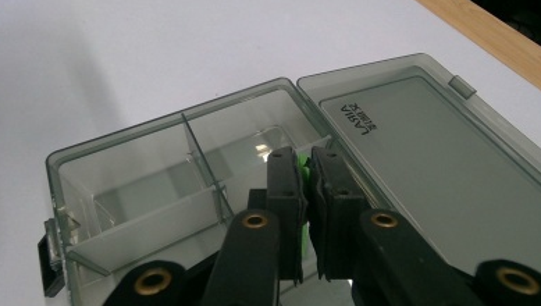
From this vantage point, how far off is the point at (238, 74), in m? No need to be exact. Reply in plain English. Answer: Measured from the camera, the point at (238, 74) is 0.24 meters away.
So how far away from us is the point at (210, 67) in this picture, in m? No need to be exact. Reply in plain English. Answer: The point at (210, 67) is at a depth of 0.24 meters.
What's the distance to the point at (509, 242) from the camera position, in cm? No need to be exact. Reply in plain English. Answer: The point at (509, 242) is at a depth of 17 centimeters.
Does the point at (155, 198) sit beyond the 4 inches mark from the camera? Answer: Yes.
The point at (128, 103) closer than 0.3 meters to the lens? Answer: Yes.
